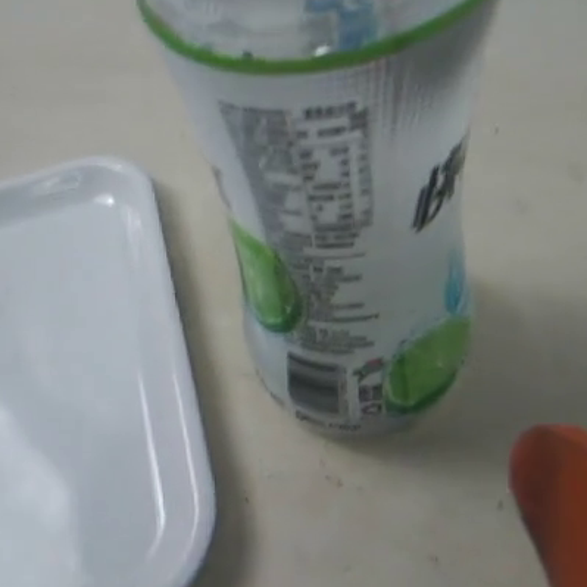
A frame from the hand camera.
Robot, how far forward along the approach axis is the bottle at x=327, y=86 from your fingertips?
2.8 centimetres

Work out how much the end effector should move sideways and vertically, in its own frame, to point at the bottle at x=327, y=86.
1.3 centimetres right and 6.4 centimetres up

